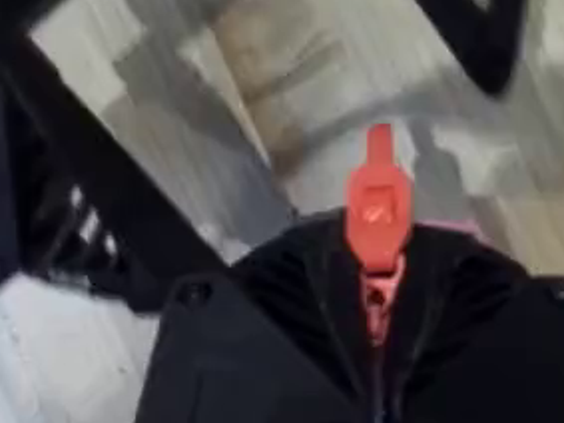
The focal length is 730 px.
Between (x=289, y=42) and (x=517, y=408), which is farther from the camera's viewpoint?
(x=289, y=42)

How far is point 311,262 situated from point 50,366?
19.8 centimetres

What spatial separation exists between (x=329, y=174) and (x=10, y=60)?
0.131 meters

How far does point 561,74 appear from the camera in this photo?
0.255 m

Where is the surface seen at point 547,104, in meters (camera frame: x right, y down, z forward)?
(0.098, -0.039, 0.258)

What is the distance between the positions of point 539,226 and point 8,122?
0.182m

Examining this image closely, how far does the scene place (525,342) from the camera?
0.473ft

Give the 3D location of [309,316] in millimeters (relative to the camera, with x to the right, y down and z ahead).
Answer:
(7, 23, 165)

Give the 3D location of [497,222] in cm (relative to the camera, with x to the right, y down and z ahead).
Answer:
(8.2, 0.4, 26.9)

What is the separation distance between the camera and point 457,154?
270mm

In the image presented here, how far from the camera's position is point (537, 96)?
259 millimetres

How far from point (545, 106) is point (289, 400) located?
170mm

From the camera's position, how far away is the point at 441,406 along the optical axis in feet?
0.441

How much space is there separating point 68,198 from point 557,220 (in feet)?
0.556

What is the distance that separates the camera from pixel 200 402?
14.1 cm

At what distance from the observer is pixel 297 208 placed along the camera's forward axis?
0.292 meters

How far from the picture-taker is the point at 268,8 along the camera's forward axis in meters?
0.284

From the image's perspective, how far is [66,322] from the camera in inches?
12.92

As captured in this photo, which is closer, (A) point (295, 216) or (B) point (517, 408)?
(B) point (517, 408)

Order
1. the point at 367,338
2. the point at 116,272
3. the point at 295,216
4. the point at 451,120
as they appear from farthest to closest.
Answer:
the point at 295,216 > the point at 451,120 > the point at 116,272 > the point at 367,338

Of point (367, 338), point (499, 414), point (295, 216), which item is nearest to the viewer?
point (499, 414)

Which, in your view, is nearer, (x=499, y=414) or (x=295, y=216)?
(x=499, y=414)

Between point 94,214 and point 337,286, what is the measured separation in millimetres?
73
